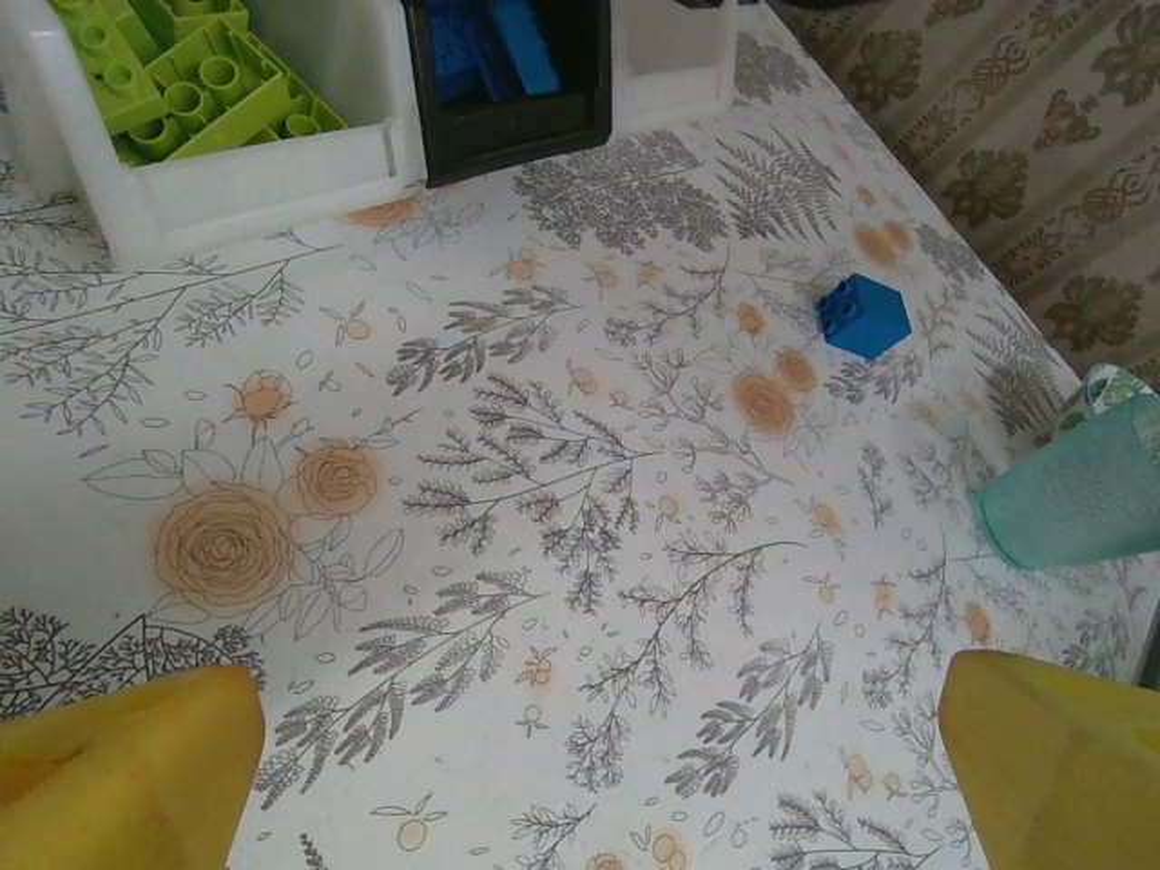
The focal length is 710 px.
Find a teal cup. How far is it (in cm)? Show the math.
Pixel: (1088, 481)
Opposite edges: (1064, 434), (1089, 562)
Apparent size = sqrt((1089 - 1064)^2 + (562 - 434)^2) = 130 px
Actual size: about 7.1 cm
Depth = focal length * actual size / apparent size = 710 * 7.1 / 130 = 38.8 cm
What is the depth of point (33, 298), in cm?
22.7
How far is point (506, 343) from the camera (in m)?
0.309
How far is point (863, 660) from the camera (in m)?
0.321
